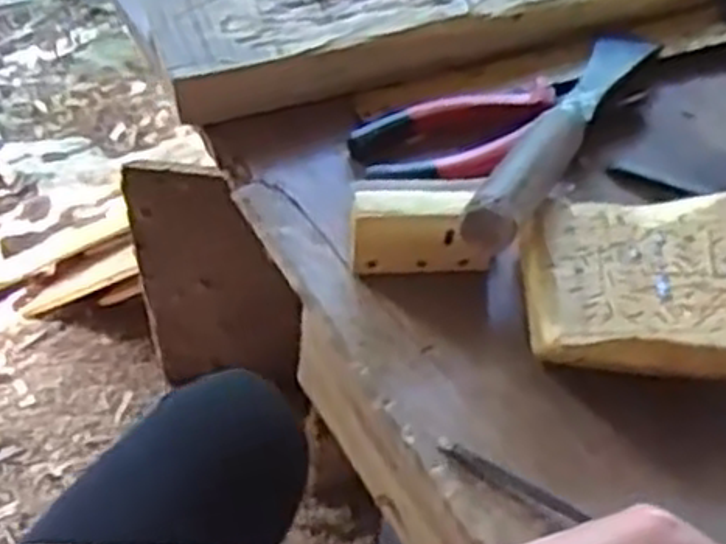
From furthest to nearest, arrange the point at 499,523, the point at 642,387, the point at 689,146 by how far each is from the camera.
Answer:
the point at 689,146 → the point at 642,387 → the point at 499,523

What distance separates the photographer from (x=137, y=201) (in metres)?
1.106

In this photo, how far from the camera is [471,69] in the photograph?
667 mm

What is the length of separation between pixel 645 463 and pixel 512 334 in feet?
0.317

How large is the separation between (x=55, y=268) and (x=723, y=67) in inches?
52.08

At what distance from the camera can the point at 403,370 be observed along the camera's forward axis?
1.705 feet

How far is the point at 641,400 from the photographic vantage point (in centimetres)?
51.2

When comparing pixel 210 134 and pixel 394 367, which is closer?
pixel 394 367

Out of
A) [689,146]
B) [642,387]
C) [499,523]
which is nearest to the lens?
[499,523]

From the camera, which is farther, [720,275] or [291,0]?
[291,0]

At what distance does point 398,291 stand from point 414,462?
0.348ft

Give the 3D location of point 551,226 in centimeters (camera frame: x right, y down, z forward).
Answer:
(9.7, -2.4, 52.8)

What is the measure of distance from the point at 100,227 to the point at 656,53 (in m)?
1.294

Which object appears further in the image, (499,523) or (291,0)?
(291,0)

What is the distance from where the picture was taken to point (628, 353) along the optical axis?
48.8 centimetres

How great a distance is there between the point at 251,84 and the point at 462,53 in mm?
142

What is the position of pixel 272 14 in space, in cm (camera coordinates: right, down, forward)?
(-5.9, -16.6, 65.3)

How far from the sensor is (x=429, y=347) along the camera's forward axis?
52.9cm

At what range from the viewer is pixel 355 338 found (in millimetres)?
529

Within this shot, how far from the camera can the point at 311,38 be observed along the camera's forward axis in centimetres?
63.4

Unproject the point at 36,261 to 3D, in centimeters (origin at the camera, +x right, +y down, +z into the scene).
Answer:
(-61.0, -1.9, 184.6)

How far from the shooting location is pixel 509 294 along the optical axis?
548 millimetres

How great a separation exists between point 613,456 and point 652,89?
0.276 meters
